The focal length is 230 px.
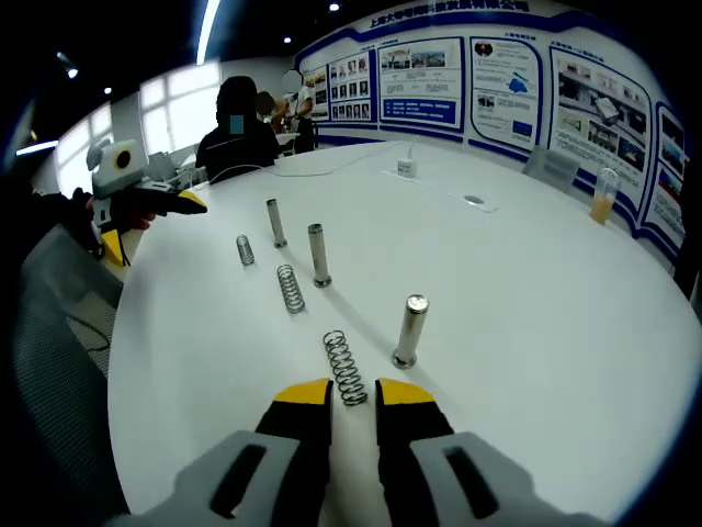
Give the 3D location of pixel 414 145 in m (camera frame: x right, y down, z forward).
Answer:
(0.274, -0.585, 0.935)

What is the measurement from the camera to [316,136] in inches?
93.38

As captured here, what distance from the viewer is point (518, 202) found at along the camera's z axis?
398 millimetres

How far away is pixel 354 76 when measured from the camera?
233.3 centimetres

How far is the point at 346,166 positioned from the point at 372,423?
0.594m

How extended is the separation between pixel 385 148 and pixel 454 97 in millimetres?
1585

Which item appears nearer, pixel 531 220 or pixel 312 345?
pixel 312 345

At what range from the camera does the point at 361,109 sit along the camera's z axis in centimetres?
259.4

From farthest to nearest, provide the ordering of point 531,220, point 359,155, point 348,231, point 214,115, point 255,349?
point 214,115
point 359,155
point 531,220
point 348,231
point 255,349

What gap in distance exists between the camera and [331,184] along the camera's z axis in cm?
44.3

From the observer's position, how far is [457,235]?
0.905 ft

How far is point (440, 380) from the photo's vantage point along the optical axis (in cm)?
13.2

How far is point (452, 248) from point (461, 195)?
0.209 m

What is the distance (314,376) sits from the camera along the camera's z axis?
14.0 centimetres

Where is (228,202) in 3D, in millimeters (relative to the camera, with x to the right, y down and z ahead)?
(-263, -144, 416)

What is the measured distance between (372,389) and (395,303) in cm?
7.8

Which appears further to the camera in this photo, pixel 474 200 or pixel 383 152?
pixel 383 152

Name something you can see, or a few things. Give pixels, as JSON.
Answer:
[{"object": "person", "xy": [236, 137]}]
